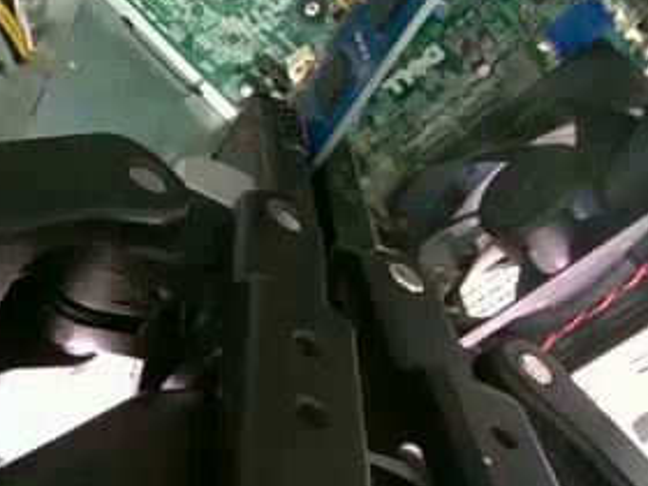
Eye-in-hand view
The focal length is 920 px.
is point x=565, y=1 further away than 10 centimetres from cam
(Y/N) Answer: Y.
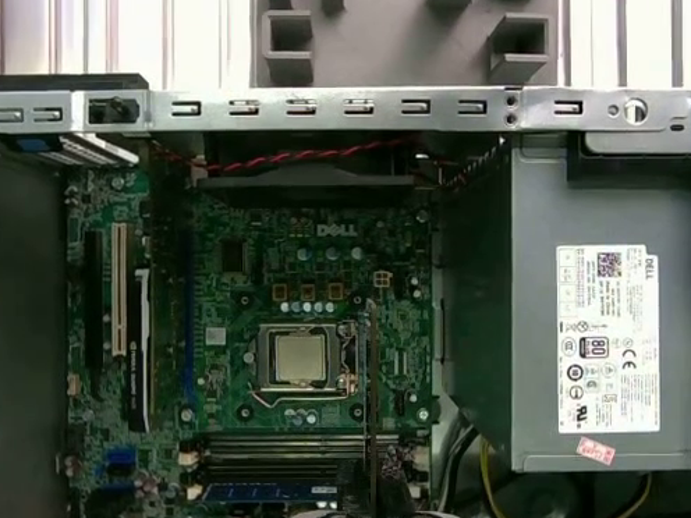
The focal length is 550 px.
is point x=435, y=439 further away than 22 centimetres from cam
(Y/N) Answer: Y.
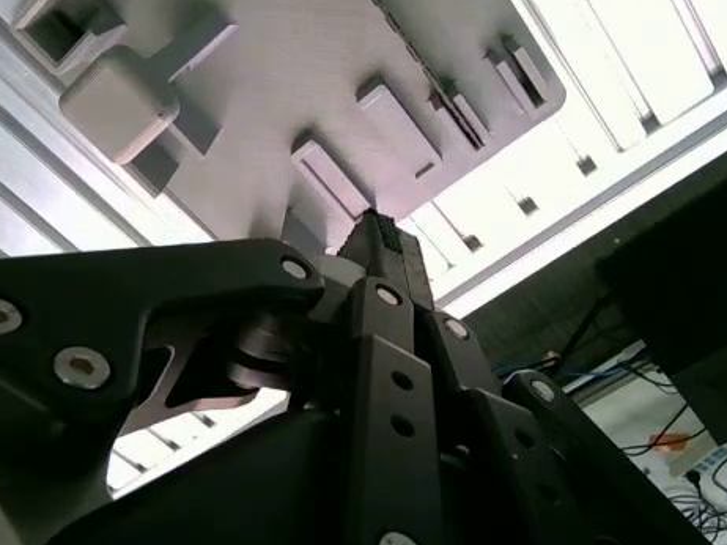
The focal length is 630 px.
is point x=365, y=443 further away than 4 centimetres from cam
(Y/N) Answer: Y.
